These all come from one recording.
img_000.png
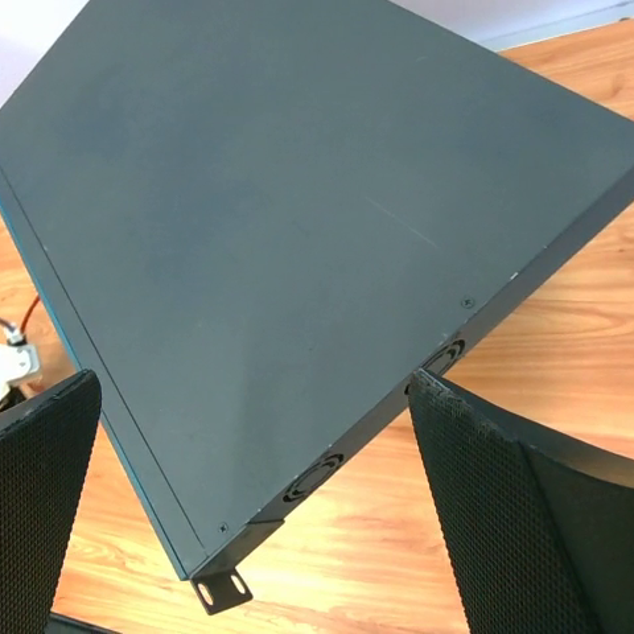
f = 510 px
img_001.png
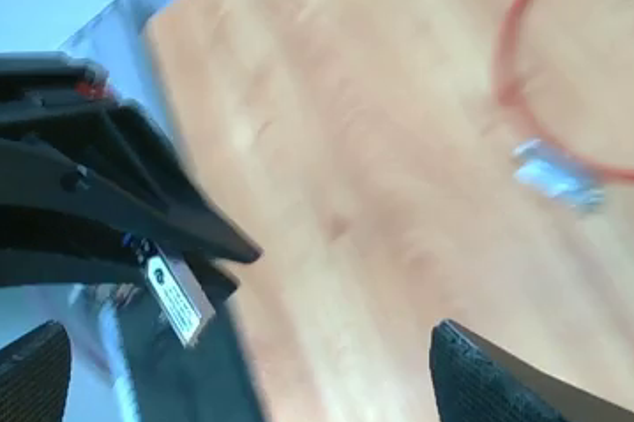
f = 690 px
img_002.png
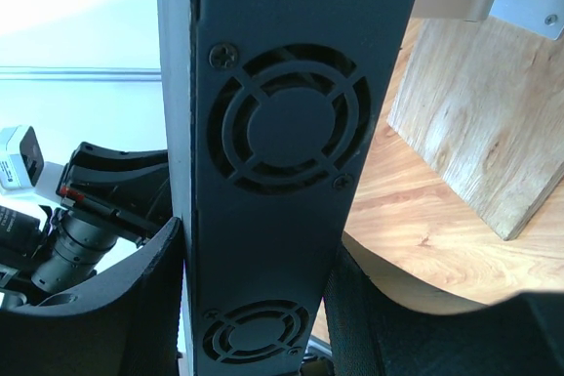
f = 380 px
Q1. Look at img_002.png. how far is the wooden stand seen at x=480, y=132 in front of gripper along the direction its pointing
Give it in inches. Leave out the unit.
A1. 7.4

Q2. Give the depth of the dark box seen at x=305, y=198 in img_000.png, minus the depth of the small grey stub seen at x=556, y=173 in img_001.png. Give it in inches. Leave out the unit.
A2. -8.0

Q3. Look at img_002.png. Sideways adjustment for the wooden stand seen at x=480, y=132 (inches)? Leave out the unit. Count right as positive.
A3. 8.6

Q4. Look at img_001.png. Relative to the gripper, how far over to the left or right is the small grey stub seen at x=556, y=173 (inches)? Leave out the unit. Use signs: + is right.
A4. 8.4

